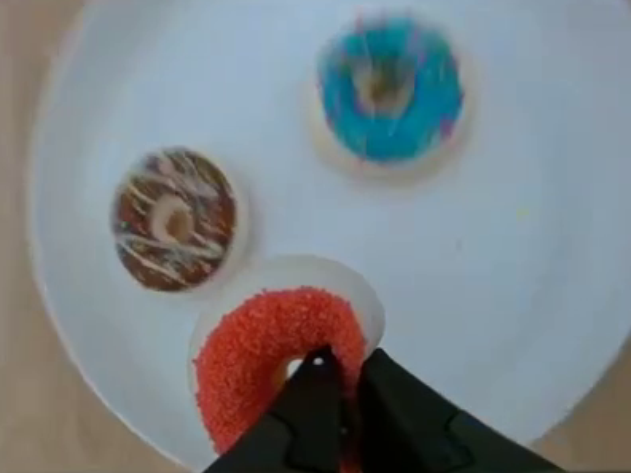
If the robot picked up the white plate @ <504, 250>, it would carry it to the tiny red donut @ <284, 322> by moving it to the left in the frame.
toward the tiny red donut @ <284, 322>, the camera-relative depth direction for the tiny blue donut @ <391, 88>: closer
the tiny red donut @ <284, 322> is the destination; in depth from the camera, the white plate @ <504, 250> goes closer
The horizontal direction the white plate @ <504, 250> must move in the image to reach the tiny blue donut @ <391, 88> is left.
